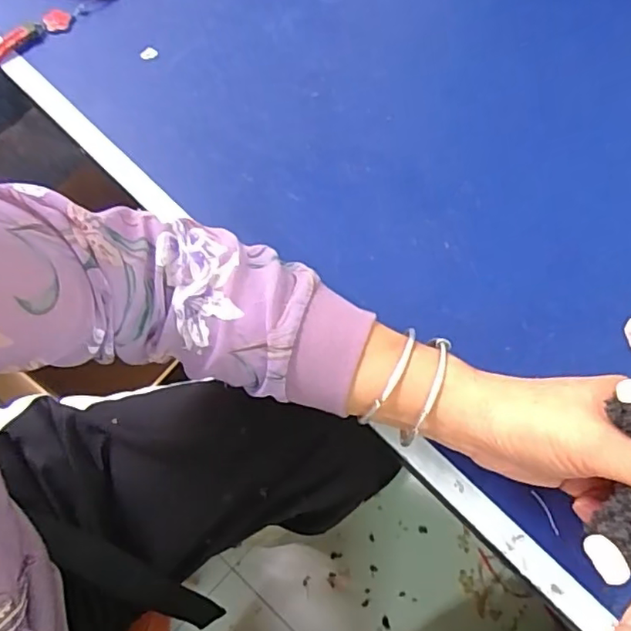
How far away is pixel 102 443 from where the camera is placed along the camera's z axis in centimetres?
46.7

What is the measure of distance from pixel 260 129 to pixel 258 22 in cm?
11.6

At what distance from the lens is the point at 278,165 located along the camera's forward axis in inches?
18.46

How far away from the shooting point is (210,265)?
35.7cm

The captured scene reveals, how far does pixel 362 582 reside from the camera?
0.83m

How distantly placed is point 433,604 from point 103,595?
0.54 m

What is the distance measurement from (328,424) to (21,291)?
0.24 m

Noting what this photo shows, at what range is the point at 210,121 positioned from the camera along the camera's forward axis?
0.49 meters

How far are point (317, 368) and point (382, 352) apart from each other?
3.9 centimetres

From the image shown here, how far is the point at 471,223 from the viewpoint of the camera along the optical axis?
447mm

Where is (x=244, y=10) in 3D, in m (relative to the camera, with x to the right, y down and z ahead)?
(-0.063, -0.271, 0.541)

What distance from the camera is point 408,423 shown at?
340 millimetres

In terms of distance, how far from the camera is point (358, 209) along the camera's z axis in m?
0.45

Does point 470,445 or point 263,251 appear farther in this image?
point 263,251

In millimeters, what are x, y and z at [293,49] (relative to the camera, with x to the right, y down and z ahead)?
(-19, -228, 521)

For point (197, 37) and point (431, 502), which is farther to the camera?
point (431, 502)

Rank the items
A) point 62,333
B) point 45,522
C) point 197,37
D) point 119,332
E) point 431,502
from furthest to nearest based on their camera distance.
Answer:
point 431,502 > point 197,37 > point 45,522 > point 119,332 > point 62,333

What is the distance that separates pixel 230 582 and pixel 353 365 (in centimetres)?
62.2

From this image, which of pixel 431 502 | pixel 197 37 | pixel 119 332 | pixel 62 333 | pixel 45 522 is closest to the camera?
pixel 62 333

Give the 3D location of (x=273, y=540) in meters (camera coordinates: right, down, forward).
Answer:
(-0.063, 0.338, 0.851)

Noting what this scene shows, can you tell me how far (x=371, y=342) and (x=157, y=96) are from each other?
0.30m

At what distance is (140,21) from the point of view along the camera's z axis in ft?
1.75

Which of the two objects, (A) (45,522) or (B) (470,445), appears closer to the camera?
(B) (470,445)
